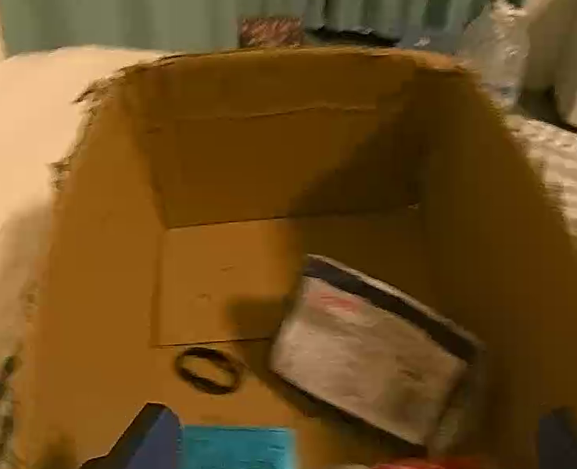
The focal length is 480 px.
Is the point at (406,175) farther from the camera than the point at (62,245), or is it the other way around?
The point at (406,175)
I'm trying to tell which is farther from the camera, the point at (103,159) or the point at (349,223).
The point at (349,223)
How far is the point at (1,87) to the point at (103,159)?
40.7 cm
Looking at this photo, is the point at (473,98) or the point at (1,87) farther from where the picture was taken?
The point at (1,87)
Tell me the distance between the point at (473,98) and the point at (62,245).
22.9 cm
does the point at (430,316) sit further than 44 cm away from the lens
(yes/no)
No
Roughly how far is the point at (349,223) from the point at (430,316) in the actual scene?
13.3 cm
